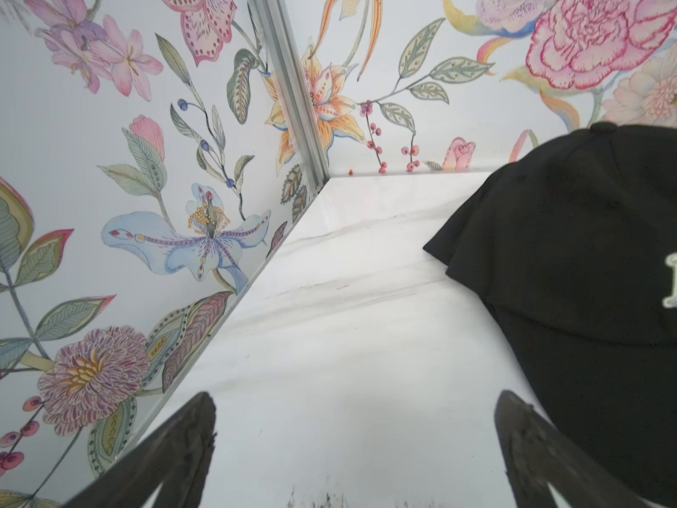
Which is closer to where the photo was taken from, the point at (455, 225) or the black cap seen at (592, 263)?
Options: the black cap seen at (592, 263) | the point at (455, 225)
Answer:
the black cap seen at (592, 263)
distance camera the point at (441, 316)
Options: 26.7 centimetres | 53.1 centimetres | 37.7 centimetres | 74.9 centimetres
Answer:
26.7 centimetres
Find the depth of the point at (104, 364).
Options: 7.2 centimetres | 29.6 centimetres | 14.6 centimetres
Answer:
29.6 centimetres
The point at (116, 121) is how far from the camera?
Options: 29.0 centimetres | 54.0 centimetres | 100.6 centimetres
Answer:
29.0 centimetres
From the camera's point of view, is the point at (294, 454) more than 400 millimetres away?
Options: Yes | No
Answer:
No
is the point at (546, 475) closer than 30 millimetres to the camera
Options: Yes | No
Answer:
No
